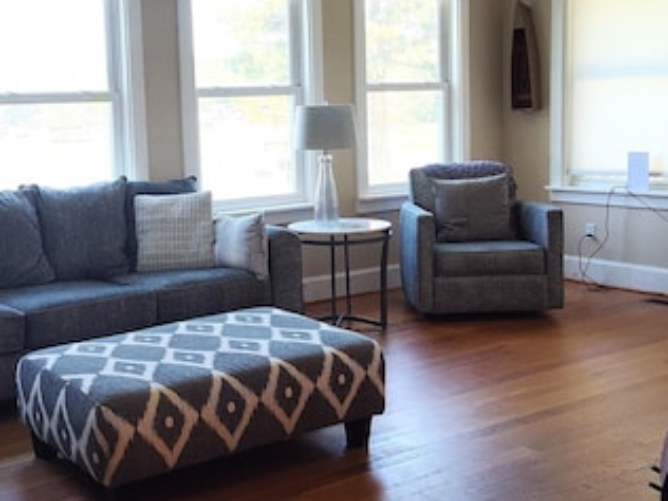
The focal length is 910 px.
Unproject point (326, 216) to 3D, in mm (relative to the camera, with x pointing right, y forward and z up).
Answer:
(-46, 5225, 194)

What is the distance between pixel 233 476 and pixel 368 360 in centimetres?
64

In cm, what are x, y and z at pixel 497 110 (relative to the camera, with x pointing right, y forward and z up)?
(119, 682, 103)

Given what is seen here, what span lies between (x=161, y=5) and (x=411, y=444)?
9.72ft

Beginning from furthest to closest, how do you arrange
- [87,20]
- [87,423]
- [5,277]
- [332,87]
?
[332,87] → [87,20] → [5,277] → [87,423]

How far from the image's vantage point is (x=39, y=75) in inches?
188

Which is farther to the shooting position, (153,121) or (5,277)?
(153,121)

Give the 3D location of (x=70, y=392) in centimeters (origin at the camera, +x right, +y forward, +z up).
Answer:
(-85, 291, -46)

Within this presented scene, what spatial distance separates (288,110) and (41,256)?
2.07m

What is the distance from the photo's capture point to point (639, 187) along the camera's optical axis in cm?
608

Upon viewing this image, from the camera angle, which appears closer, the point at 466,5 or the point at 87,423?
the point at 87,423

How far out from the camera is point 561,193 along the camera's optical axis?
654 centimetres

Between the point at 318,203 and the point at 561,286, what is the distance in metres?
1.47

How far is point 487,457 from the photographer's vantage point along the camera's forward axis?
337 centimetres

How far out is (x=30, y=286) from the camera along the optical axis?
422 centimetres

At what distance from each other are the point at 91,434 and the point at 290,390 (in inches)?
27.9

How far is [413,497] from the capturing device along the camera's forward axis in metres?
3.03

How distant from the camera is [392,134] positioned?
633 centimetres

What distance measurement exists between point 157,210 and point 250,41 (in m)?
1.50

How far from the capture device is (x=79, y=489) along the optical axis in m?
3.07

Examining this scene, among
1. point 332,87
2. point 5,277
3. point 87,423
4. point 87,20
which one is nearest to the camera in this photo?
point 87,423

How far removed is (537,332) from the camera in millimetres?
5103

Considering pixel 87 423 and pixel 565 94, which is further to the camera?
pixel 565 94
